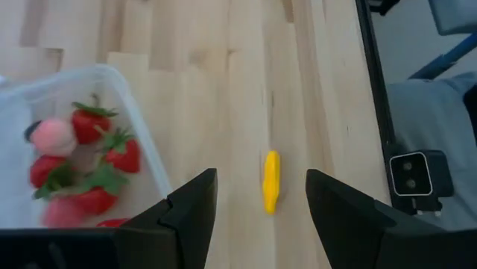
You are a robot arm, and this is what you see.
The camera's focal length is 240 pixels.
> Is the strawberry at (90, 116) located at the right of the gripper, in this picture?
no
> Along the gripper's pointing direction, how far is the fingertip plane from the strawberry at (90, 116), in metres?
About 0.117 metres, forward only.
